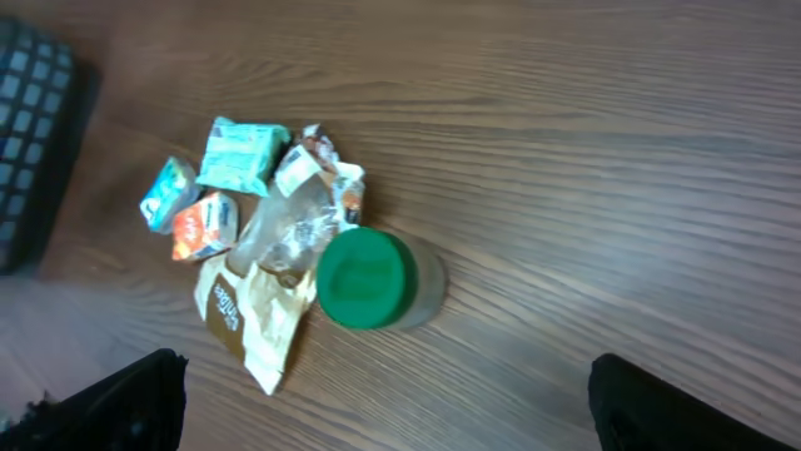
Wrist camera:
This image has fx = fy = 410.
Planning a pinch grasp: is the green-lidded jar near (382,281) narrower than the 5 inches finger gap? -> yes
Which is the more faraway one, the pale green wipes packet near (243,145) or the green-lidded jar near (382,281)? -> Looks like the pale green wipes packet.
